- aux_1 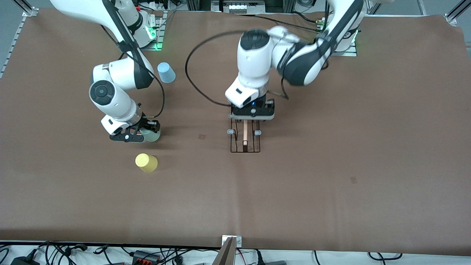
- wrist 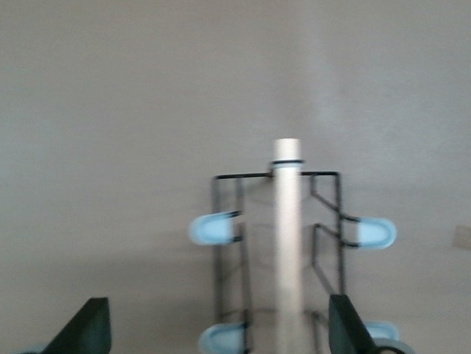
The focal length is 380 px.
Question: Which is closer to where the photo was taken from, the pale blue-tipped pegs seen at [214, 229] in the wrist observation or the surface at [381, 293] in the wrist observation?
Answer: pale blue-tipped pegs seen at [214, 229] in the wrist observation

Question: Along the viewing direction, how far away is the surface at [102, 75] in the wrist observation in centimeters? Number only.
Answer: 42

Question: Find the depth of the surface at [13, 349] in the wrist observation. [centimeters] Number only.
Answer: 41

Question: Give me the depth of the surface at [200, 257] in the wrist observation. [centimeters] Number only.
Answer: 40

